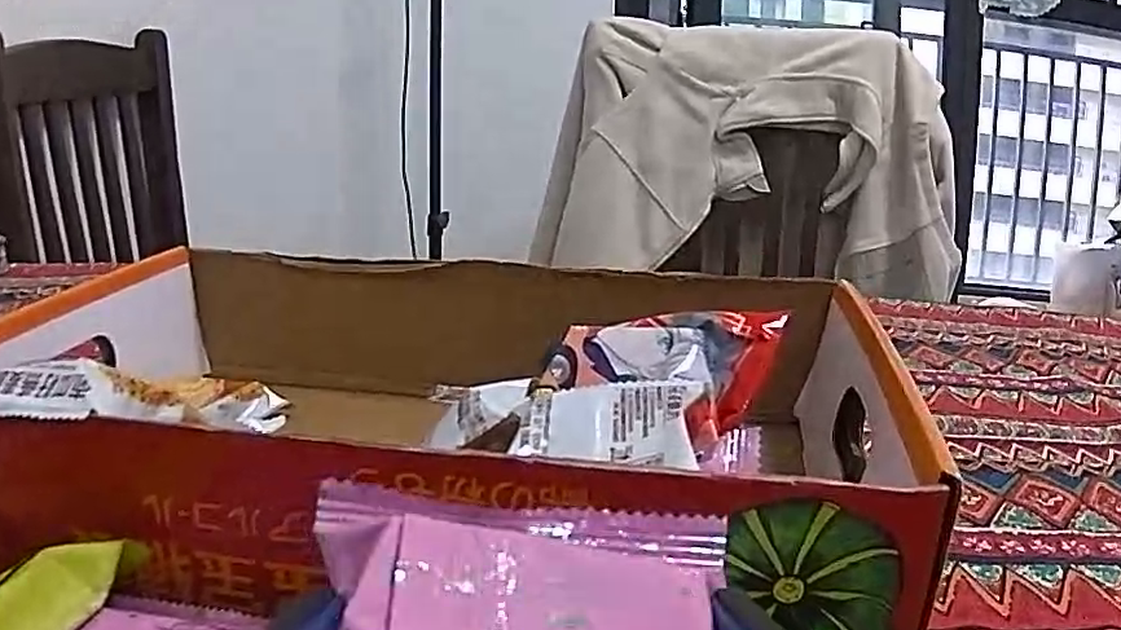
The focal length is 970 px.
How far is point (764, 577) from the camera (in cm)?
22.1
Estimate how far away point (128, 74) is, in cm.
114.0
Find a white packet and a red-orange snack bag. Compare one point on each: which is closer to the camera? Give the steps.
White packet: at (614, 419), depth ~ 27.1 cm
Red-orange snack bag: at (721, 349), depth ~ 33.5 cm
Depths: 27.1 < 33.5
Closer: white packet
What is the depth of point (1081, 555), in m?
0.31
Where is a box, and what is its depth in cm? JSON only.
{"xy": [355, 343], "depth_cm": 46.8}
